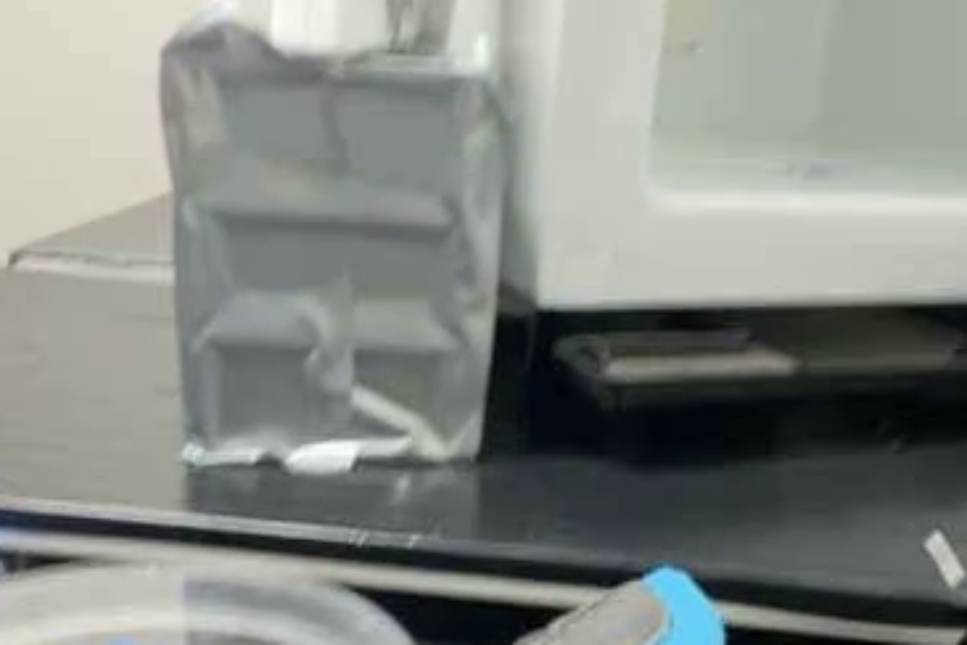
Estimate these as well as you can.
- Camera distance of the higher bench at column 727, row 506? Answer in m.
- 0.327 m
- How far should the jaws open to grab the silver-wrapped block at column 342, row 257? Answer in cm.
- 8.9 cm
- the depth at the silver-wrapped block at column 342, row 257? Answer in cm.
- 32.2 cm
